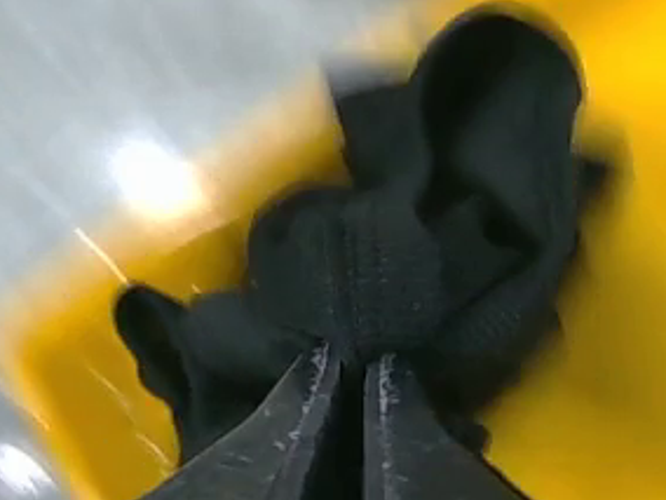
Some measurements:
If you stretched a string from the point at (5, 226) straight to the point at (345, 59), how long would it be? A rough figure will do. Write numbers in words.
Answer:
nineteen centimetres
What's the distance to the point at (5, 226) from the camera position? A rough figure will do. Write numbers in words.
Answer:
forty-seven centimetres
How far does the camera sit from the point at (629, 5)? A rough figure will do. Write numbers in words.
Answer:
forty-two centimetres
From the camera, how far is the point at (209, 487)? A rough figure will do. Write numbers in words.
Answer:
nine centimetres
